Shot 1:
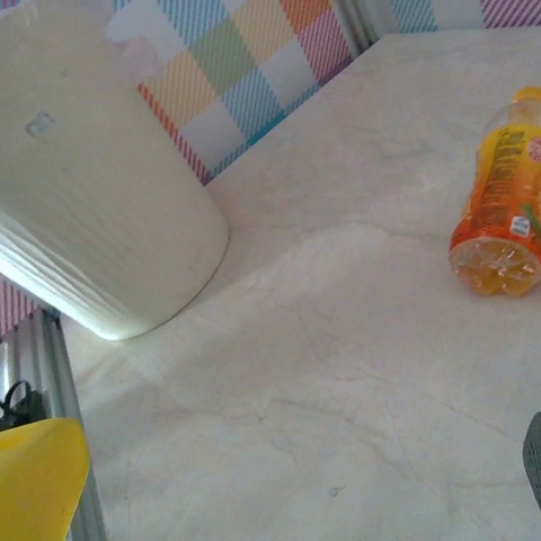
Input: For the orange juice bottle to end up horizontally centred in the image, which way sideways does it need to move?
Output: left
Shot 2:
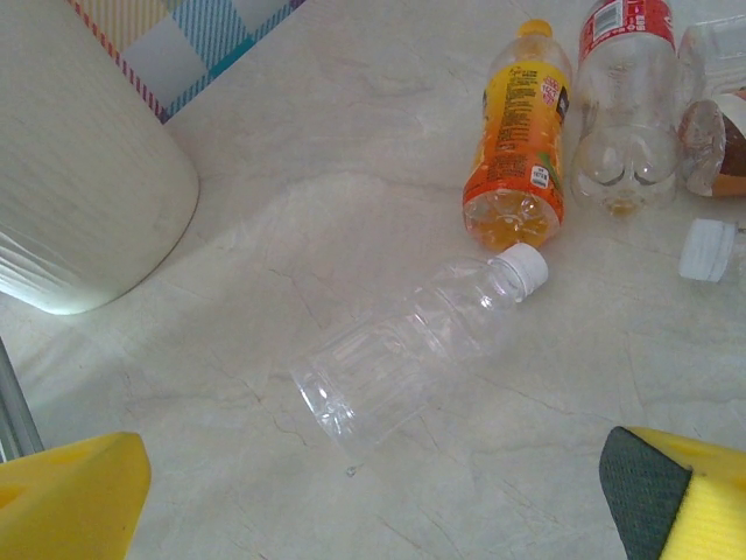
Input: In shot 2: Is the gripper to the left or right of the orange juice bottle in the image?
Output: left
